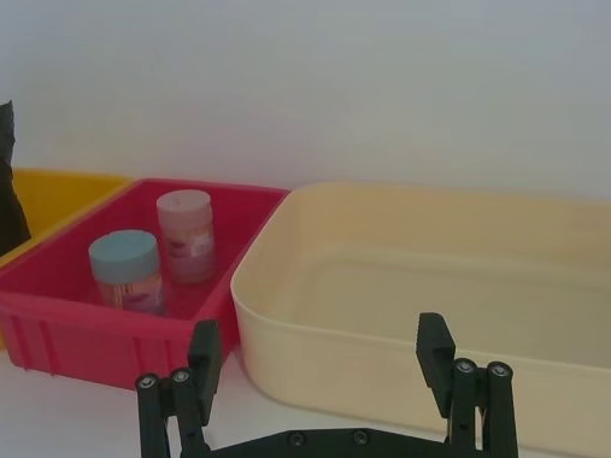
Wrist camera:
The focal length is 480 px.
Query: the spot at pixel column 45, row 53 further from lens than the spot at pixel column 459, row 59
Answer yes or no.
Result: Yes.
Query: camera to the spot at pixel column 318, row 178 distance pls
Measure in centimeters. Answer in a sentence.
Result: Relative to the camera, the spot at pixel column 318, row 178 sits at a depth of 53.6cm.
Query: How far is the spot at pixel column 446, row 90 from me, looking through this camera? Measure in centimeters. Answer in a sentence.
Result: The distance between the lens and the spot at pixel column 446, row 90 is 45.5cm.
